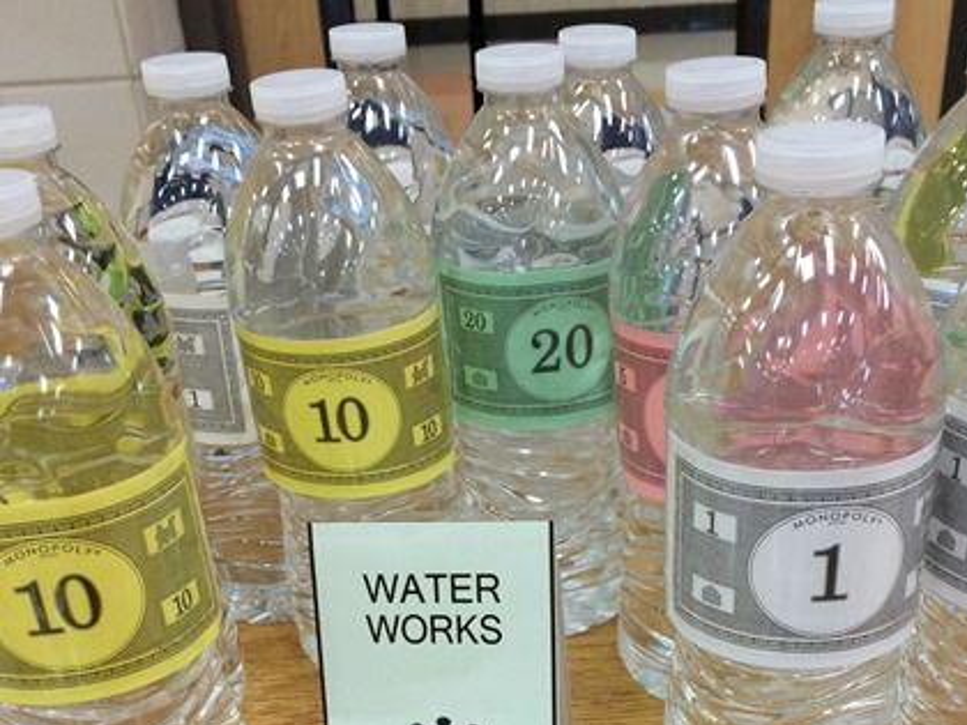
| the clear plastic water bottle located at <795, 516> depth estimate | 45.3cm |
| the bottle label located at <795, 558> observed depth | 45.8cm |
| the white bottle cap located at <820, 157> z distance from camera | 44.2cm |
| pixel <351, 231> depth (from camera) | 57.5cm |
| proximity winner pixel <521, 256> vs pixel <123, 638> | Pixel <123, 638> |
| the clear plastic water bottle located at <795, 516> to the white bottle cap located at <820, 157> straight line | 8.6cm |
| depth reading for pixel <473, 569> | 48.4cm |
